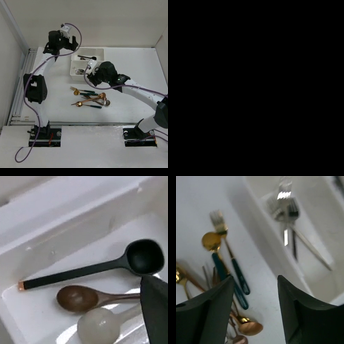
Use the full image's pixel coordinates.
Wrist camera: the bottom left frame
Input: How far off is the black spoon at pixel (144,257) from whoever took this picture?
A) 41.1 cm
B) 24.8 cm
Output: A)
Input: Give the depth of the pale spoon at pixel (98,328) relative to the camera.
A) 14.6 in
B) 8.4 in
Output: A)
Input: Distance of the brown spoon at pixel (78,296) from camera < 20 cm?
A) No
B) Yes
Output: A)
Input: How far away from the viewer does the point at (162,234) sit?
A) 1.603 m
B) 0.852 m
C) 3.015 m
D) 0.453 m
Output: D)
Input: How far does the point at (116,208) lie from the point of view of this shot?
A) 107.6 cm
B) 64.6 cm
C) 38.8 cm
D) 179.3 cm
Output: C)
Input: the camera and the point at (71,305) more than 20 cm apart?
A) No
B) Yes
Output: B)
